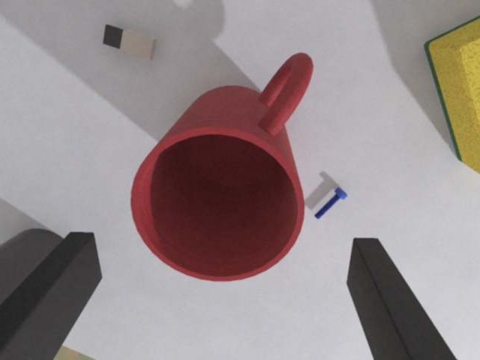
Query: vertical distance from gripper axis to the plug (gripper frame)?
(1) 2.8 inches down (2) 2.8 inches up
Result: (2)
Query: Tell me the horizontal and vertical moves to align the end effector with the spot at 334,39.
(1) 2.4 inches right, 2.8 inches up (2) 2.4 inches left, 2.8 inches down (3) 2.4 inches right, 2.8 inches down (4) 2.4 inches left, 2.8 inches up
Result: (1)
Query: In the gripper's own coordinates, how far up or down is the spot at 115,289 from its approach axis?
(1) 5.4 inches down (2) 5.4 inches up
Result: (1)
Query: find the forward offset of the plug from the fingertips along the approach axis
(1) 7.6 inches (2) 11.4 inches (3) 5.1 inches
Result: (3)
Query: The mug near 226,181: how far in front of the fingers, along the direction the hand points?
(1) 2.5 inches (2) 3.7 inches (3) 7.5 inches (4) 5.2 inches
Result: (4)
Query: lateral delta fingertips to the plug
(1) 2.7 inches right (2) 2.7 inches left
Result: (2)
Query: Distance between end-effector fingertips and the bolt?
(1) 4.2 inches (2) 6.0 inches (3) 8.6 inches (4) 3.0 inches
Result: (2)
